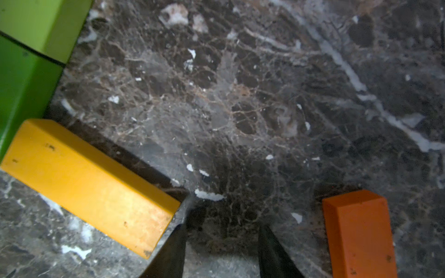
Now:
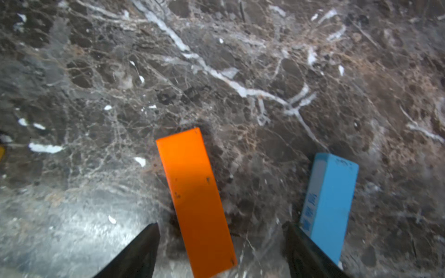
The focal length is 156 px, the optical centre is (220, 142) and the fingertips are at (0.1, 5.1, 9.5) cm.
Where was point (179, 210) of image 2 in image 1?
out of view
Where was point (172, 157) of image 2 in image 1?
[351, 229]
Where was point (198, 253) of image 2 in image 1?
out of view
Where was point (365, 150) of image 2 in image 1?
out of view
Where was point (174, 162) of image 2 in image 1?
[354, 235]
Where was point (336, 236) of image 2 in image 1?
out of view
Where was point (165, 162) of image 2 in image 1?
[344, 233]
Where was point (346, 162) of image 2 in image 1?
out of view
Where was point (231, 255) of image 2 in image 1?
out of view
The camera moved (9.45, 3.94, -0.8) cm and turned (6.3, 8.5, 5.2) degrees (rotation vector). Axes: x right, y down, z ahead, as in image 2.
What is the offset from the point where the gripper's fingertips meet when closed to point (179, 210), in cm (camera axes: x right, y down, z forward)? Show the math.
Same point in image 1: out of view, so can't triangulate
Depth by eye ~ 9.9 cm
Right of the camera ~ -2.6 cm
Down from the camera ~ 4.0 cm
From the fingertips = (right, down, depth) - fingertips = (-2.6, 4.0, 9.9) - (0.1, 5.1, 9.5) = (-2.7, -1.1, 0.4) cm
If I closed now, would that point be between the fingertips? maybe
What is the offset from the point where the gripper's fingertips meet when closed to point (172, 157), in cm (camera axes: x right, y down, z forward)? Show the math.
Same point in image 1: (351, 229)
Lens distortion: small
Without the rotation = (351, 229) rotated by (-6.3, -8.5, -5.2) degrees = (329, 231)
Parallax in x = 329 - 172 = 157 px
Pixels from centre = 329 - 220 = 109 px
Depth = (focal length * move right - pixels from centre * move ahead) / parallax = (156 * 9.45 - 109 * (-0.8)) / 157 = (1474.2 - (-87.2)) / 157 = 1561.4 / 157 = 9.9 cm
Right of the camera = (x - centre x) * depth / focal length = (172 - 220) * 9.9 / 156 = -3.0 cm
Down from the camera = (y - centre y) * depth / focal length = (157 - 142) * 9.9 / 156 = 1.0 cm
From the fingertips = (right, down, depth) - fingertips = (-3.0, 1.0, 9.9) - (0.1, 5.1, 9.5) = (-3.1, -4.1, 0.4) cm
If I closed now, would that point be between the fingertips? no
